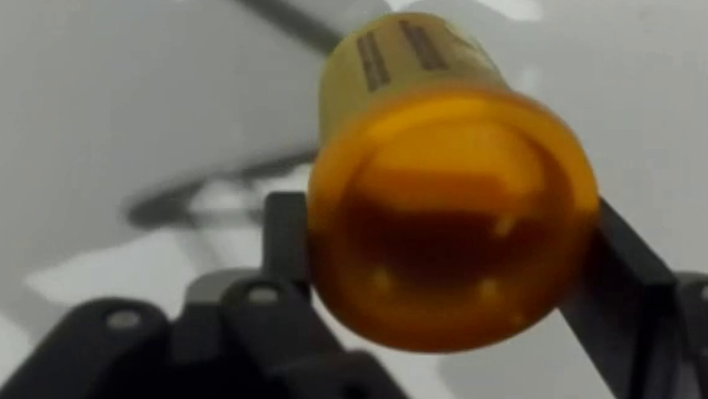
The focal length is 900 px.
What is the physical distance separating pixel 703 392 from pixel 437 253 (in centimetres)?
6.6

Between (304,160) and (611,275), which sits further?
(304,160)

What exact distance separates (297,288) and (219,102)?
0.116 meters

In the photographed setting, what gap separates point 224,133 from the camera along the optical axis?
24.0cm

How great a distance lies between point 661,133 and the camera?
0.251 metres

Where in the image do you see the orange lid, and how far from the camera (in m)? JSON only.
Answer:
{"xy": [453, 227], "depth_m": 0.161}

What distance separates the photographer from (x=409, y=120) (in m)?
0.150

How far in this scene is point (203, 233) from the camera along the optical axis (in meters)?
0.253

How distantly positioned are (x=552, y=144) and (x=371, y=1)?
8.8 cm

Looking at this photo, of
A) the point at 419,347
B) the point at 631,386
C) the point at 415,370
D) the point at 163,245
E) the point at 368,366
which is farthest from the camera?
the point at 415,370

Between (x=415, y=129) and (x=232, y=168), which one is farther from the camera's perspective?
(x=232, y=168)

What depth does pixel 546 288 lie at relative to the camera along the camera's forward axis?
6.46 inches

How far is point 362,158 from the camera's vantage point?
0.151 metres

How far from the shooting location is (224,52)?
229 millimetres

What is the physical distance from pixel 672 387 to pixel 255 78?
140mm

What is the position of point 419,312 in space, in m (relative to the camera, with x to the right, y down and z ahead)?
(0.011, 0.020, 0.163)

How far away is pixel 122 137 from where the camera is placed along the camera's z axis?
0.237 metres

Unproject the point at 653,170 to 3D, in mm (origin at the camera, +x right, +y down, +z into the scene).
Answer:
(81, -8, 256)
